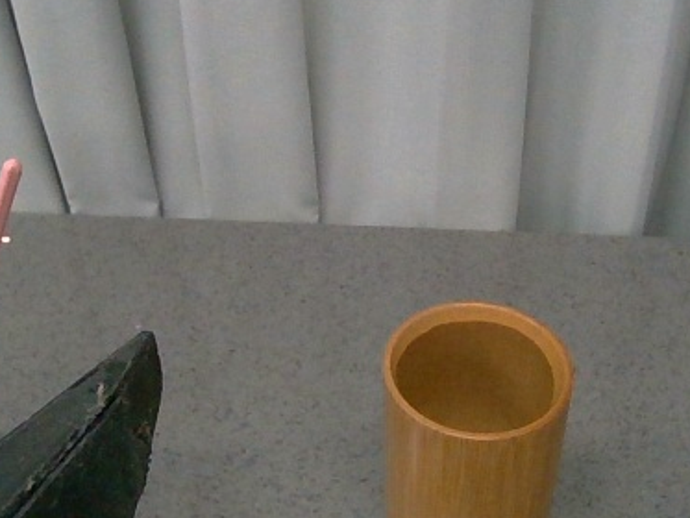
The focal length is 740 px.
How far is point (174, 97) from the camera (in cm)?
59.6
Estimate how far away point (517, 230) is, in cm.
65.6
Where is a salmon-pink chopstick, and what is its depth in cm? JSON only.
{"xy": [10, 176], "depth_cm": 28.2}
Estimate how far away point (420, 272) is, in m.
0.57
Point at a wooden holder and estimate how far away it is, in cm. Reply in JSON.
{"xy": [474, 372], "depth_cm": 34.9}
